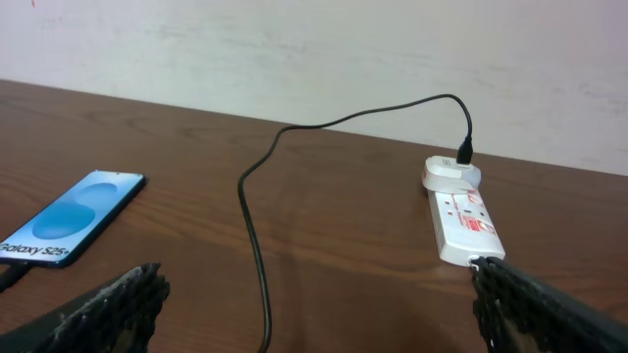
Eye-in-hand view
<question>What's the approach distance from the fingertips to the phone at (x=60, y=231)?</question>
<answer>19.5 centimetres</answer>
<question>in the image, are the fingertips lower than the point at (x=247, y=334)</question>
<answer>No</answer>
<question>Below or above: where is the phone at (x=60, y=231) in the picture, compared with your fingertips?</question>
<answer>Above</answer>
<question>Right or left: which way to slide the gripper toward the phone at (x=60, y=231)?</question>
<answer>Left</answer>
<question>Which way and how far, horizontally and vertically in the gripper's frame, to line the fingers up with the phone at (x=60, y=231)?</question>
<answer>Left 25.7 centimetres, then down 11.5 centimetres</answer>
